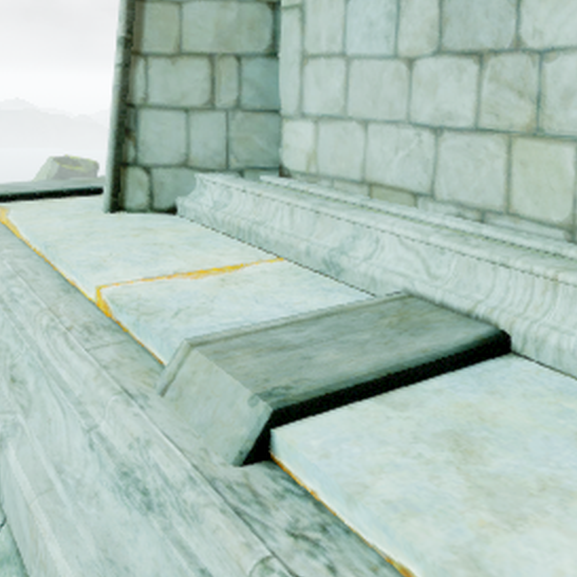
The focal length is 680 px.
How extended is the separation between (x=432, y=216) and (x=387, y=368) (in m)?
1.31

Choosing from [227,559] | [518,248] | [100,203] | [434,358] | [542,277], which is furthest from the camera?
[100,203]

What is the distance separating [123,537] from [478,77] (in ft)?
7.59

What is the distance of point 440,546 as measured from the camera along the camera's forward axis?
148cm

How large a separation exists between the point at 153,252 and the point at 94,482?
5.69 feet

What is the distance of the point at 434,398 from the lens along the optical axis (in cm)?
211

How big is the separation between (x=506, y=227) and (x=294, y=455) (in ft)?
5.46

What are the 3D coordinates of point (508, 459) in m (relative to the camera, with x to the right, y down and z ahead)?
(0.56, 0.42, 1.79)

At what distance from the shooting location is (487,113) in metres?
2.96

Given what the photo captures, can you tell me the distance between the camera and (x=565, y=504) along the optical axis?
161 cm

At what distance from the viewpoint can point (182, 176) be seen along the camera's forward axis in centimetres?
465

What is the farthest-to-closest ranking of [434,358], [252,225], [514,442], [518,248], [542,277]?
[252,225]
[518,248]
[542,277]
[434,358]
[514,442]

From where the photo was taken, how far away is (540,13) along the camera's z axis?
8.64 ft

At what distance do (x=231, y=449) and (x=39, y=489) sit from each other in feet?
2.48

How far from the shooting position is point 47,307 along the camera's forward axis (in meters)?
3.12

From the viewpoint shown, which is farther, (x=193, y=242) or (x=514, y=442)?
(x=193, y=242)

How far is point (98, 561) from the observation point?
1.96m

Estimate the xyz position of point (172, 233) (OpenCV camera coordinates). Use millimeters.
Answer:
(-714, -363, 4191)

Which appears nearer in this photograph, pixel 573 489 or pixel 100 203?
pixel 573 489

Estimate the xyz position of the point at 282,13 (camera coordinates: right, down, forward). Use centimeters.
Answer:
(-4, -179, 417)

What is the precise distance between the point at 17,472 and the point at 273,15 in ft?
10.1

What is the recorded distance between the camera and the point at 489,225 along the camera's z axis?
3068mm
